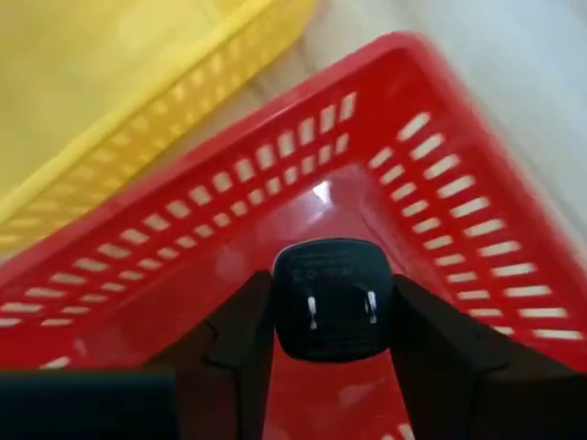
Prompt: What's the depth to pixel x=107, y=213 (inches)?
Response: That's 3.6 inches.

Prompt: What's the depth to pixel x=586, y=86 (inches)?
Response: That's 6.5 inches.

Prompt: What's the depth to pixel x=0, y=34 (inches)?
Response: That's 6.2 inches.

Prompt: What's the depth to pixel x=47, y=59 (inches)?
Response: That's 6.1 inches.

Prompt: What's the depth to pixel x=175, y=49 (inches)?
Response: That's 6.2 inches.

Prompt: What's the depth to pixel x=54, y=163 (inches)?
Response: That's 3.7 inches.

